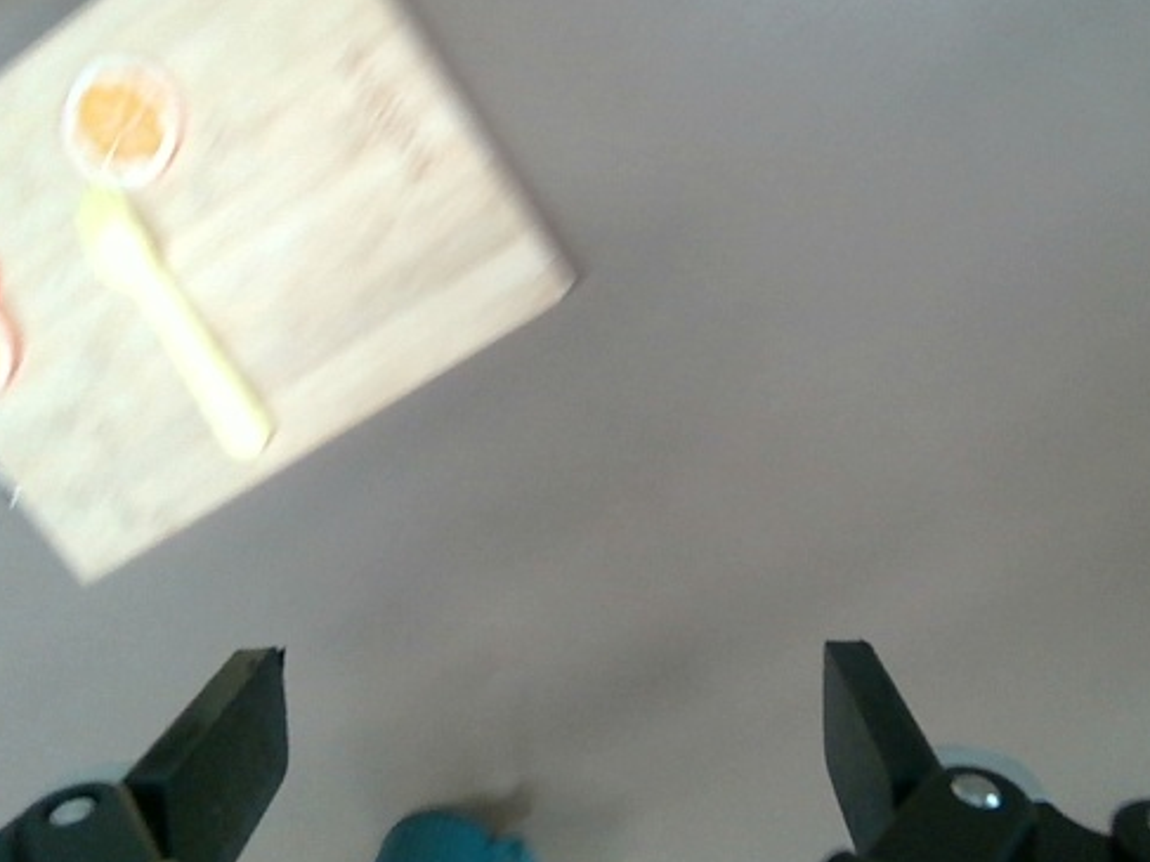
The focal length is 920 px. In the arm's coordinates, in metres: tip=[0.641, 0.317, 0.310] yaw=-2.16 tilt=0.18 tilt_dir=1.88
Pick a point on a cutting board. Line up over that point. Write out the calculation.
Cutting board: at (350, 237)
Where the gripper would land: (654, 291)
Gap right in the image ≈ -0.148 m
Gap up in the image ≈ 0.029 m
Image right, in the arm's axes = (cos(yaw), sin(yaw)) = (cos(-2.16), sin(-2.16)) = (-0.556, -0.831)
Image up, in the arm's axes = (-sin(yaw), cos(yaw)) = (0.831, -0.556)
Move = gap right · image right + gap up · image up = -0.148 · (-0.556, -0.831) + 0.029 · (0.831, -0.556) = (0.106, 0.107) m
New position = tip + move = (0.641, 0.317) + (0.106, 0.107) = (0.747, 0.424) m
Distance to move = √(0.106² + 0.107²) = 0.151 m
Lined up already (within 0.02 m)? 0.151 ≥ 0.02, so no
